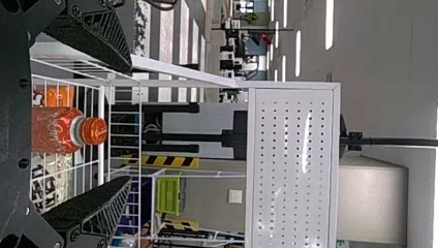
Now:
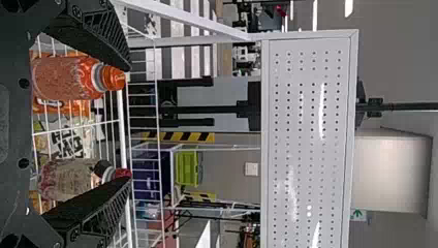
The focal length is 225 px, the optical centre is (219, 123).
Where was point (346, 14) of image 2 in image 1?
[327, 47]
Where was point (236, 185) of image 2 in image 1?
[219, 213]
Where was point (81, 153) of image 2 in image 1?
[53, 195]
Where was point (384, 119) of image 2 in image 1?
[364, 150]
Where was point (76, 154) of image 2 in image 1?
[48, 196]
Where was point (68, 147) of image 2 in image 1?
[39, 189]
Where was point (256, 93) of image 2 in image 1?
[242, 122]
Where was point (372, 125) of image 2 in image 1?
[352, 154]
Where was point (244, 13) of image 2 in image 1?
[231, 39]
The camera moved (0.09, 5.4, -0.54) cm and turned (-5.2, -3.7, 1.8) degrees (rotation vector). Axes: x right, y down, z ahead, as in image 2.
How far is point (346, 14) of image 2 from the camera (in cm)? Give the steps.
Same point in image 1: (327, 47)
Lens distortion: small
Without the rotation = (327, 47) rotated by (5.2, 3.7, -1.8) degrees = (347, 16)
Disparity in y = 16 − 14 = 2 px, too small to triangulate
Estimated depth ≈ 367.1 cm
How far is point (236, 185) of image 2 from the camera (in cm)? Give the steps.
Same point in image 1: (219, 213)
Lens distortion: small
Without the rotation = (219, 213) rotated by (5.2, 3.7, -1.8) degrees = (236, 190)
Disparity in y = 190 − 185 = 5 px, too small to triangulate
Estimated depth ≈ 224.3 cm
